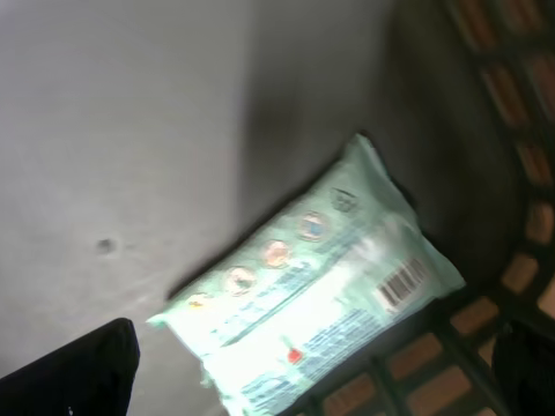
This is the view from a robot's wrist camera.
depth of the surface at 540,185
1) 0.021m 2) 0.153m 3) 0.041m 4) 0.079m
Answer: 2
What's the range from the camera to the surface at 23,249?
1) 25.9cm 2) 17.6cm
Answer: 2
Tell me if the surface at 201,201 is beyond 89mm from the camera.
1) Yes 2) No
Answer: 1
